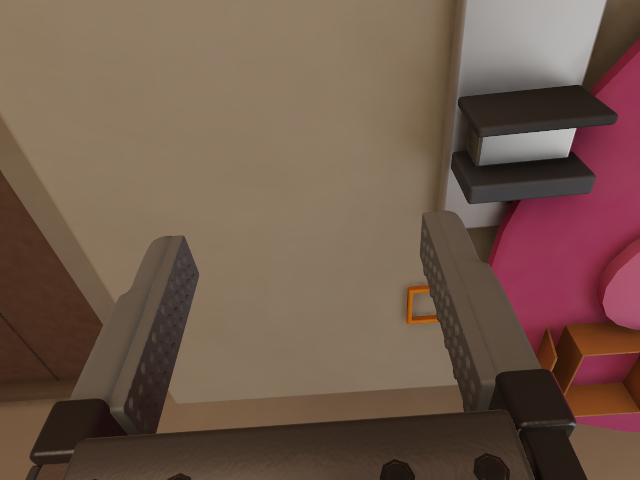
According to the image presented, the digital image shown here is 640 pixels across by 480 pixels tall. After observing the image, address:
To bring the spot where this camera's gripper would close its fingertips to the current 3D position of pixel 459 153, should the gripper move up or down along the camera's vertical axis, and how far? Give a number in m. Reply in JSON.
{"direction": "up", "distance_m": 0.087}

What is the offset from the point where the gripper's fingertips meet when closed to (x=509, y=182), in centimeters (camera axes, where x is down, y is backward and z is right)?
(-5.2, -25.1, 17.2)

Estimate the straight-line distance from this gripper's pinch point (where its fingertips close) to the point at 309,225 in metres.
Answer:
0.384

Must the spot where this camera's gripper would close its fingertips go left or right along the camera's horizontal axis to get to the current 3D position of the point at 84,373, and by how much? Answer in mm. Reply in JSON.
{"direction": "left", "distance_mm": 45}

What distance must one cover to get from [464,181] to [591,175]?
0.106 meters

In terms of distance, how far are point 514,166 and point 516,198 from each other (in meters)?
0.032

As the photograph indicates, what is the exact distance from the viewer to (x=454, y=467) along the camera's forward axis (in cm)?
6.0

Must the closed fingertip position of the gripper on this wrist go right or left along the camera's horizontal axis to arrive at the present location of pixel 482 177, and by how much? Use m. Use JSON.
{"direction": "right", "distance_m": 0.152}

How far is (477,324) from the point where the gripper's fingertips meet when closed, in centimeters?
5.7

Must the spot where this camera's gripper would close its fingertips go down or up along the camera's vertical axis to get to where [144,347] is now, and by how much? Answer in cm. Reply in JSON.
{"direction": "down", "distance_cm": 2.3}

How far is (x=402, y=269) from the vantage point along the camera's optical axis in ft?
1.846

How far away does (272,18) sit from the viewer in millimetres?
368

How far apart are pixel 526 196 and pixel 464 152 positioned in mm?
75

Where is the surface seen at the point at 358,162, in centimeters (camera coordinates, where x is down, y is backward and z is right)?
(-8.3, -46.0, 4.1)

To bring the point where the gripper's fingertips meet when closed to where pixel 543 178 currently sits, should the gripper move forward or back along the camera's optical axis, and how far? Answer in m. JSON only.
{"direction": "forward", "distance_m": 0.250}

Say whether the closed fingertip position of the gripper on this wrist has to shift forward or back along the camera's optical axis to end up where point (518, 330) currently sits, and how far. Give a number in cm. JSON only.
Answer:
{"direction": "back", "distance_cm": 4.2}

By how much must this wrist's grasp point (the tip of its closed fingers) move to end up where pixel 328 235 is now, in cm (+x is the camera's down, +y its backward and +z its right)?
(-0.7, -39.3, 1.5)

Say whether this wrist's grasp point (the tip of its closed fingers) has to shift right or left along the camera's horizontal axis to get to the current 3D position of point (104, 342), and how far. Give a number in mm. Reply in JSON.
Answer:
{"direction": "left", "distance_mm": 44}

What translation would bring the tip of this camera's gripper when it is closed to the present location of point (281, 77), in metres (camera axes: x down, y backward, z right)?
(-0.152, -0.270, -0.031)

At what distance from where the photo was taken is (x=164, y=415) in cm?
196.7
